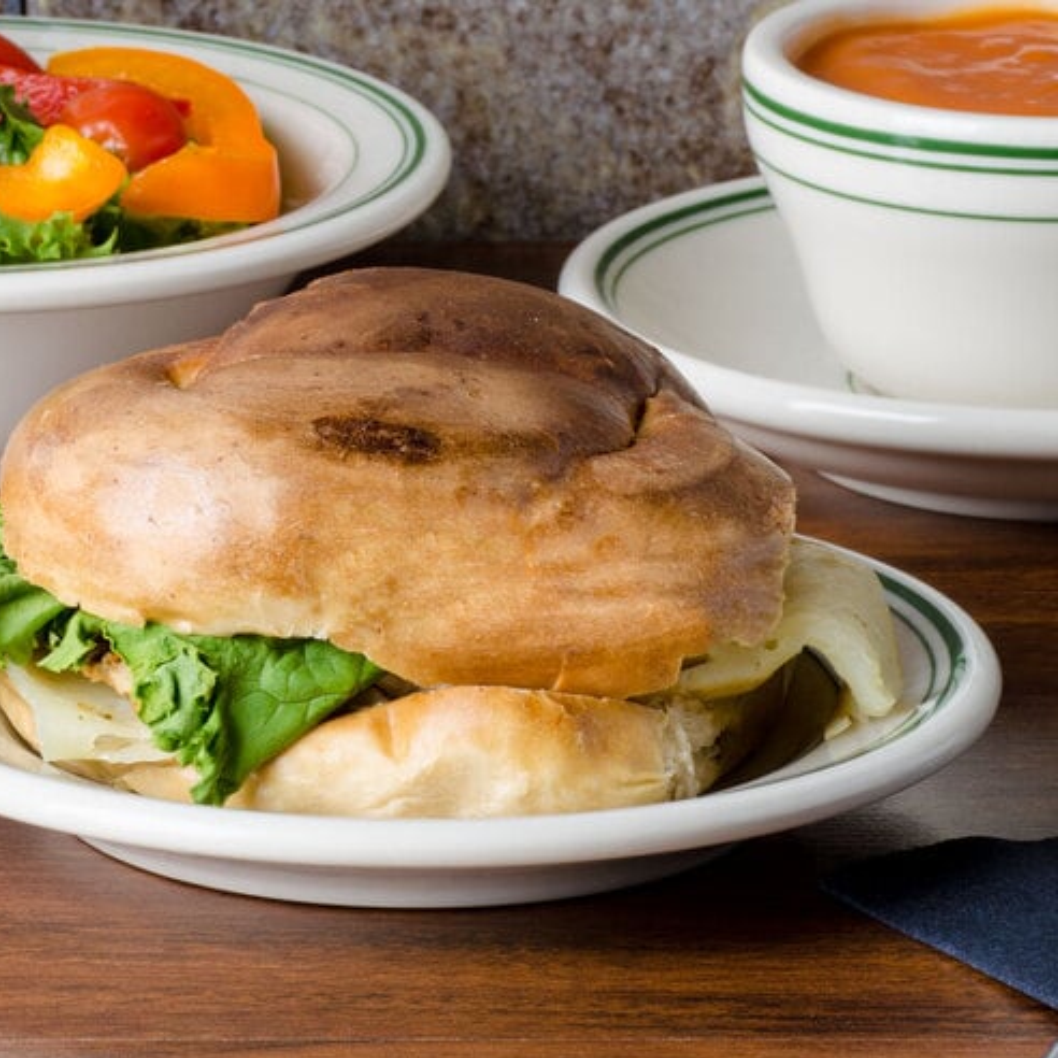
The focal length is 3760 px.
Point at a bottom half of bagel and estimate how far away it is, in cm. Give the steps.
Location: (519, 725)
Endpoints: (29, 745), (899, 687)
Span in pixels = √((899 - 29)² + (745 - 687)²) = 872 px
Real span ≈ 12.7 cm
Depth = focal length · real span / span in pixels = 3760 · 12.7 / 872 = 54.8 cm
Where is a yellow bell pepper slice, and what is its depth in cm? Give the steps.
Location: (211, 147)
Endpoints: (104, 46), (267, 218)
Span in pixels = √((267 - 104)² + (218 - 46)²) = 237 px
Real span ≈ 5.1 cm
Depth = focal length · real span / span in pixels = 3760 · 5.1 / 237 = 80.9 cm
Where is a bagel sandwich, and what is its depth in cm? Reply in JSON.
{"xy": [401, 570], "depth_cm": 53.9}
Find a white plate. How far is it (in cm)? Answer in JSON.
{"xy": [390, 848], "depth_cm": 51.1}
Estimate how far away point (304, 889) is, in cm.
54.8
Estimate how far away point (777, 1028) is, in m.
0.525
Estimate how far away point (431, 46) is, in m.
0.962
